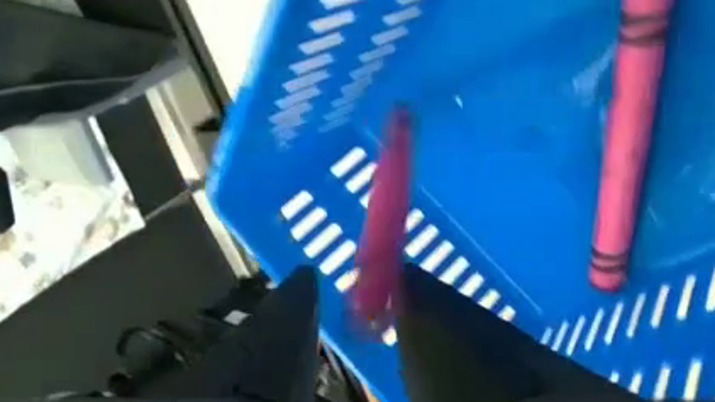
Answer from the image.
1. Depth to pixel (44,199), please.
Close to 152.9 cm.
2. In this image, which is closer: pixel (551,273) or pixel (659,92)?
Pixel (659,92) is in front.
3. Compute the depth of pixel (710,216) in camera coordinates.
Somewhere near 12.6 cm.
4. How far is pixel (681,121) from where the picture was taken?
Roughly 11.9 cm from the viewpoint.
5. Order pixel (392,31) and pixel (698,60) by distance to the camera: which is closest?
It's pixel (698,60).
